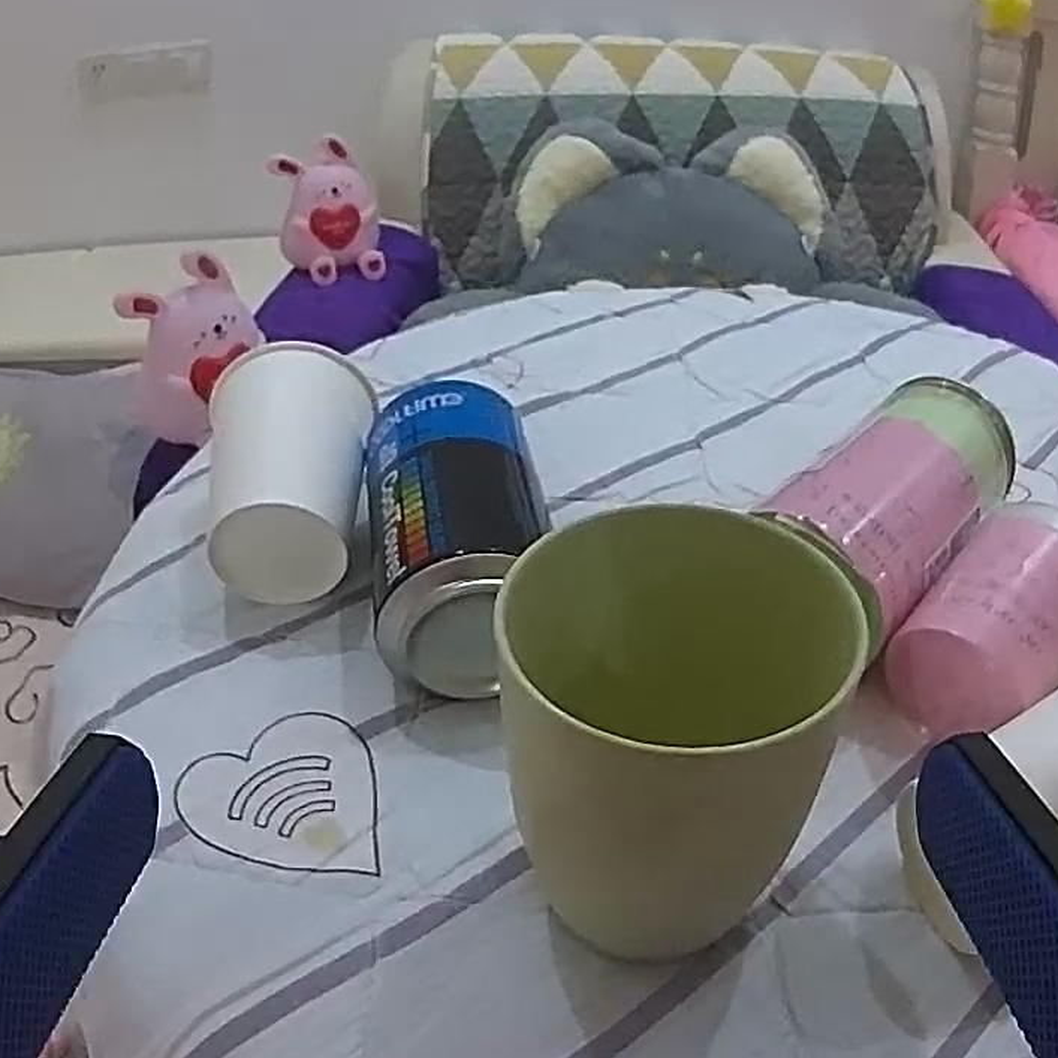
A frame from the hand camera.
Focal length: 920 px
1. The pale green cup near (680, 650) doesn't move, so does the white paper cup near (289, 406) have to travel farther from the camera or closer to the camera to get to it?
closer
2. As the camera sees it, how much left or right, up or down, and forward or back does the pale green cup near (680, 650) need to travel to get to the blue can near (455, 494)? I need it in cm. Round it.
left: 6; up: 4; forward: 7
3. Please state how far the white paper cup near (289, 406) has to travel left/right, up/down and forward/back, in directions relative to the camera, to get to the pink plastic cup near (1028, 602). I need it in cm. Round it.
right: 25; down: 7; back: 9
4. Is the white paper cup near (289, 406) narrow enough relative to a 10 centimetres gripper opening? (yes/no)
yes
